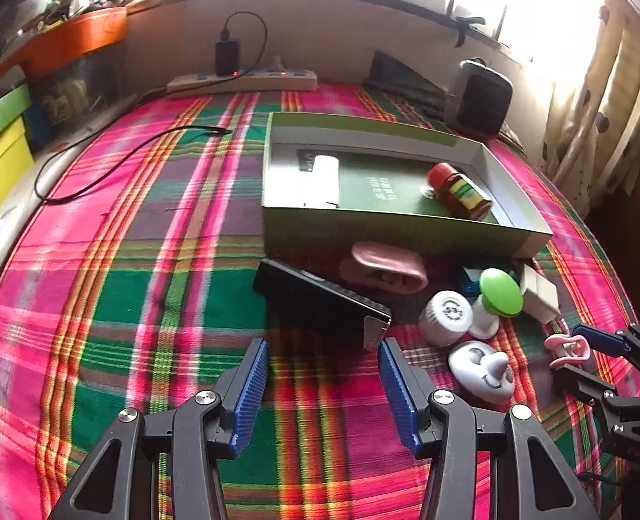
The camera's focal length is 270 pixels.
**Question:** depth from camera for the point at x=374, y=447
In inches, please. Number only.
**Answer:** 4

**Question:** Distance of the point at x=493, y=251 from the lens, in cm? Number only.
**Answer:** 18

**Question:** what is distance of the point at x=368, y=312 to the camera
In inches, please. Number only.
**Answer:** 5

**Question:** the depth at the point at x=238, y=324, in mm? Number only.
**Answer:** 133

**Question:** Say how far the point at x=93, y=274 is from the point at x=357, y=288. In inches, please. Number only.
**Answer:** 7

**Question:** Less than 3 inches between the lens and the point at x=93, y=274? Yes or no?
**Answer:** no

